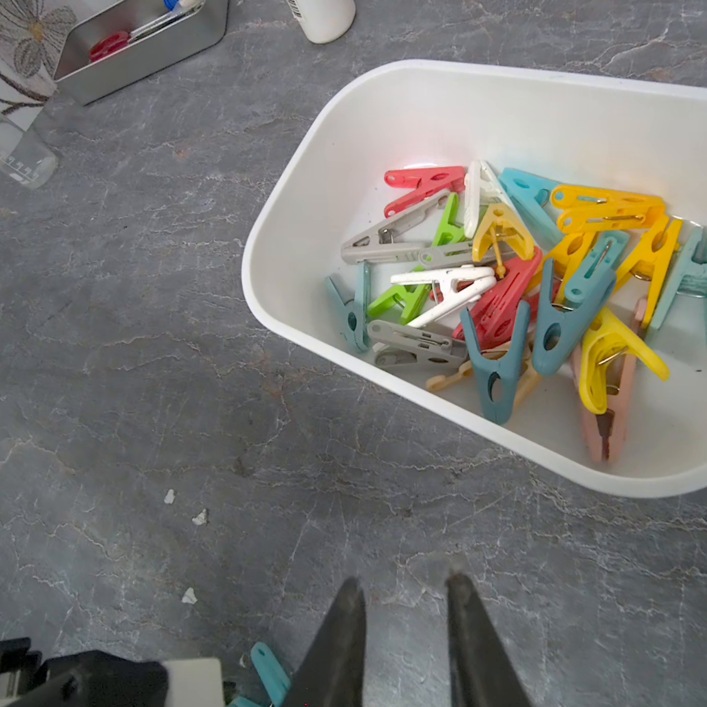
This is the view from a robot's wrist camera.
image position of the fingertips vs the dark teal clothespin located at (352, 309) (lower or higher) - Lower.
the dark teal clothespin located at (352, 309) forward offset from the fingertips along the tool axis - 7.3 inches.
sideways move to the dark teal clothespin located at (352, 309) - Left 1.1 inches.
